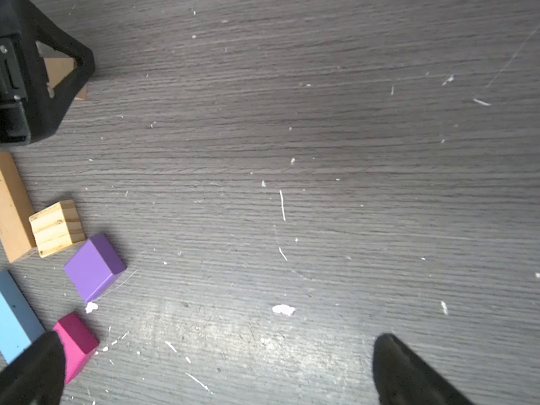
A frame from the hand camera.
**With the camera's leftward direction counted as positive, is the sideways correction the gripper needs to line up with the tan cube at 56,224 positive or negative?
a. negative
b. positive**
b

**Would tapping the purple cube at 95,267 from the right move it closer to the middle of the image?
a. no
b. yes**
a

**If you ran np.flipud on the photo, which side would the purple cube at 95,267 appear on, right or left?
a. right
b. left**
b

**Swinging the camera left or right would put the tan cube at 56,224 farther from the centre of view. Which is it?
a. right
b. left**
a

